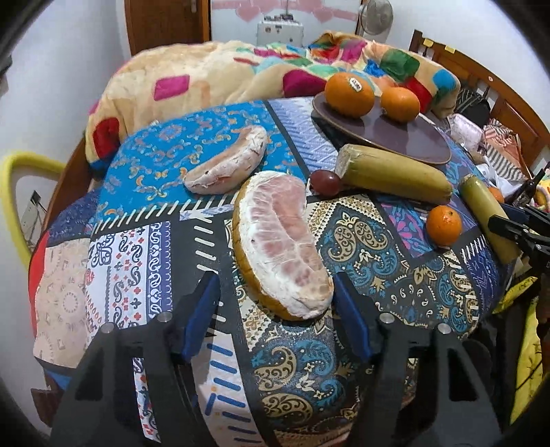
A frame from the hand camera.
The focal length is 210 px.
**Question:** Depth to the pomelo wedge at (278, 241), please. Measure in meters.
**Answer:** 0.12 meters

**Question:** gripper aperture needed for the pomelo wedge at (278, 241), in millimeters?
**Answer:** 47 millimeters

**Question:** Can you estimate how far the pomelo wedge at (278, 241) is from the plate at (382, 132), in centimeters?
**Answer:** 21 centimeters

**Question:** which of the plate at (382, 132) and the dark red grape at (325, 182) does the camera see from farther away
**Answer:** The plate

